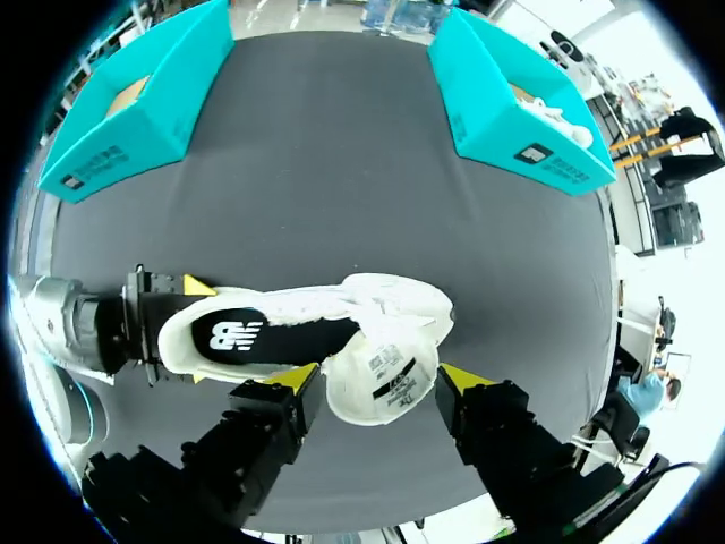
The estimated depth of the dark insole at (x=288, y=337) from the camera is 22 centimetres.
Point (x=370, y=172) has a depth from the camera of 28 centimetres.
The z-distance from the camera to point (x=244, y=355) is 20 centimetres.
